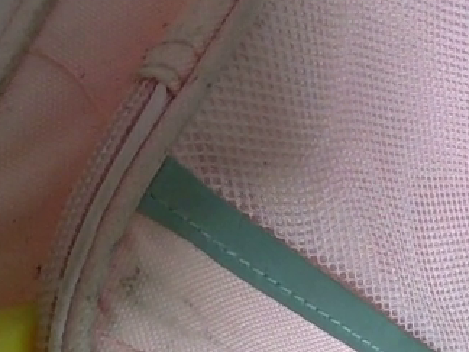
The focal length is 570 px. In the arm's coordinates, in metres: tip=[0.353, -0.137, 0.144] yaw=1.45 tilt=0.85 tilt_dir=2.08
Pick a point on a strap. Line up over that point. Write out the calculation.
Strap: pixel (177, 203)
Where the gripper would land: (258, 318)
Gap right in the image ≈ -0.017 m
Gap up in the image ≈ 0.021 m
Image right, in the arm's axes = (cos(yaw), sin(yaw)) = (cos(1.45), sin(1.45)) = (0.121, 0.993)
Image up, in the arm's axes = (-sin(yaw), cos(yaw)) = (-0.993, 0.121)
Move = gap right × image right + gap up × image up = -0.017 × (0.121, 0.993) + 0.021 × (-0.993, 0.121) = (-0.023, -0.014) m
Goal = tip + move = (0.353, -0.137) + (-0.023, -0.014) = (0.330, -0.151) m
Length of the move = √((-0.023)² + (-0.014)²) = 0.027 m
Lined up before moving (within 0.02 m)? 0.027 ≥ 0.02, so no
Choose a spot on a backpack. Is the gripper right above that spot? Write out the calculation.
Backpack: pixel (193, 60)
Where the gripper would land: (258, 318)
Gap right in the image ≈ -0.013 m
Gap up in the image ≈ 0.043 m
Image right, in the arm's axes = (cos(yaw), sin(yaw)) = (cos(1.45), sin(1.45)) = (0.121, 0.993)
Image up, in the arm's axes = (-sin(yaw), cos(yaw)) = (-0.993, 0.121)
Move = gap right × image right + gap up × image up = -0.013 × (0.121, 0.993) + 0.043 × (-0.993, 0.121) = (-0.044, -0.008) m
Goal = tip + move = (0.353, -0.137) + (-0.044, -0.008) = (0.309, -0.145) m
Length of the move = √((-0.044)² + (-0.008)²) = 0.045 m
Lined up (within 0.02 m)? 0.045 ≥ 0.02, so no
